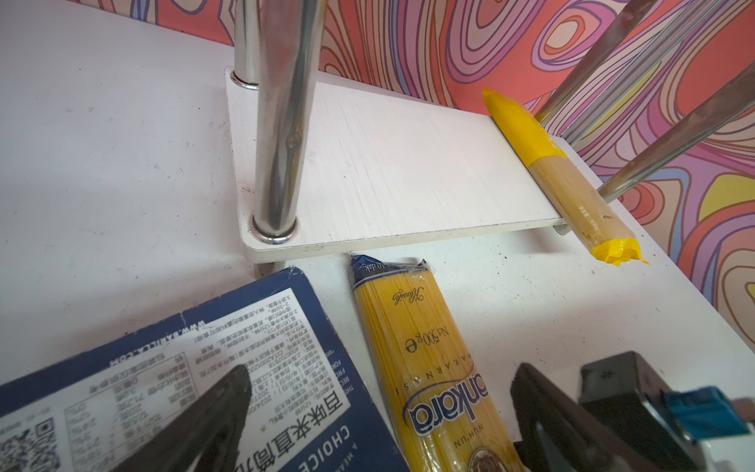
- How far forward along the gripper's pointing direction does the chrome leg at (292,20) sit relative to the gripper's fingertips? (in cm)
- ~5.3 cm.
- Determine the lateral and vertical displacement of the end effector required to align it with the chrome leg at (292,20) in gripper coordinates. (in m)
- Left 0.031 m and up 0.109 m.
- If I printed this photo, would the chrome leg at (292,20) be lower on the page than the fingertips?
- No.
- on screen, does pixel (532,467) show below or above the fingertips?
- Below.
